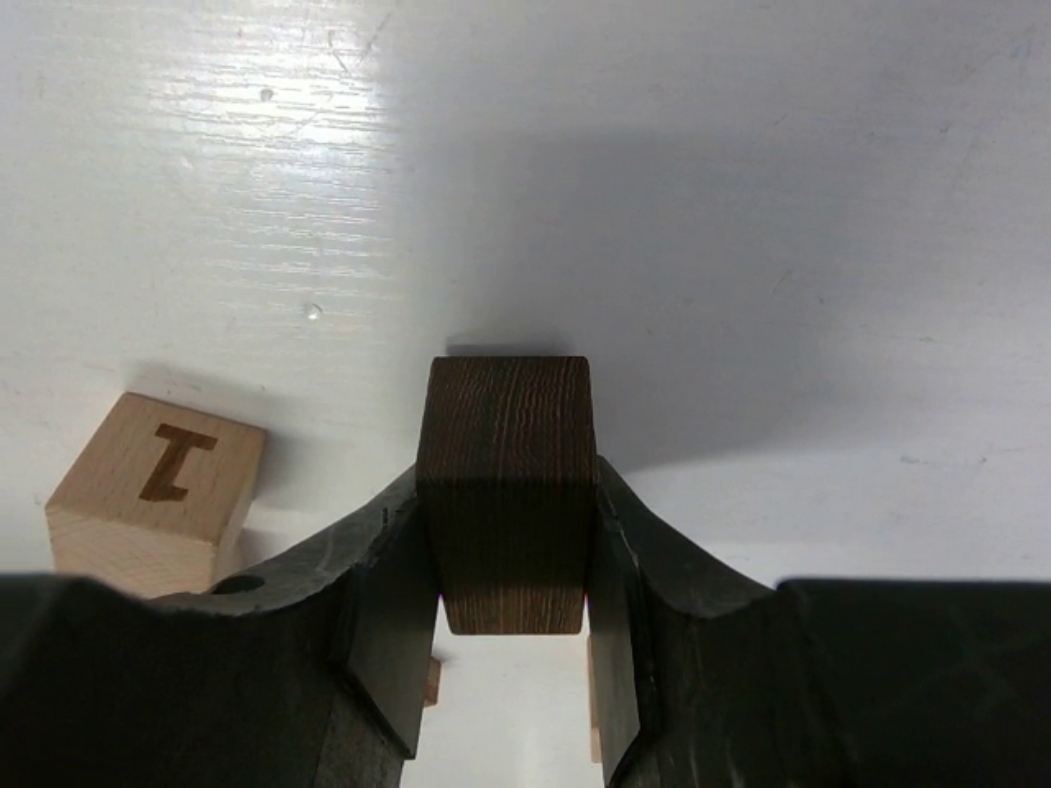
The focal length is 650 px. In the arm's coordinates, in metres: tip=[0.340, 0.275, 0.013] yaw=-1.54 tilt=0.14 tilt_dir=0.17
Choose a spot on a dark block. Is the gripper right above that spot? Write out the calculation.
Dark block: at (509, 463)
Spot straight below the gripper: (515, 470)
Offset right in the image ~ 0.001 m
Offset up in the image ~ 0.032 m
Image right, in the arm's axes = (cos(yaw), sin(yaw)) = (cos(-1.54), sin(-1.54)) = (0.031, -1.000)
Image up, in the arm's axes = (-sin(yaw), cos(yaw)) = (1.000, 0.031)
Move = offset right * image right + offset up * image up = 0.001 * (0.031, -1.000) + 0.032 * (1.000, 0.031) = (0.032, 0.000) m
New position = tip + move = (0.340, 0.275) + (0.032, 0.000) = (0.372, 0.275) m
Length of the move = sqrt(0.032**2 + 0.000**2) = 0.032 m
Lined up (within 0.02 m)? 0.032 >= 0.02, so no
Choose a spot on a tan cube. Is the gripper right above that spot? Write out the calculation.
Tan cube: at (148, 509)
Spot straight below the gripper: (515, 470)
Offset right in the image ~ -0.069 m
Offset up in the image ~ 0.016 m, ignoring height (the point only appears below the landing spot because of the viewpoint)
Image right, in the arm's axes = (cos(yaw), sin(yaw)) = (cos(-1.54), sin(-1.54)) = (0.031, -1.000)
Image up, in the arm's axes = (-sin(yaw), cos(yaw)) = (1.000, 0.031)
Move = offset right * image right + offset up * image up = -0.069 * (0.031, -1.000) + 0.016 * (1.000, 0.031) = (0.014, 0.069) m
New position = tip + move = (0.340, 0.275) + (0.014, 0.069) = (0.354, 0.344) m
Length of the move = sqrt(0.014**2 + 0.069**2) = 0.070 m
Lined up (within 0.02 m)? 0.070 >= 0.02, so no
